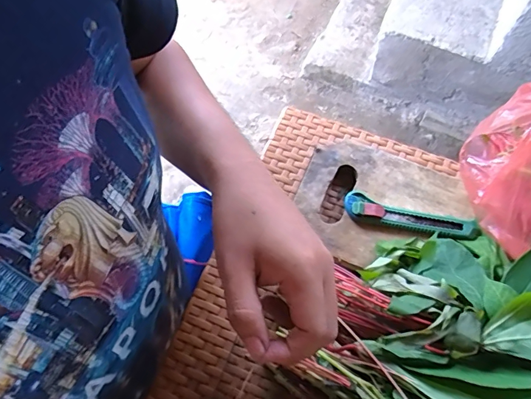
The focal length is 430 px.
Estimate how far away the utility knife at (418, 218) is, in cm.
46.5
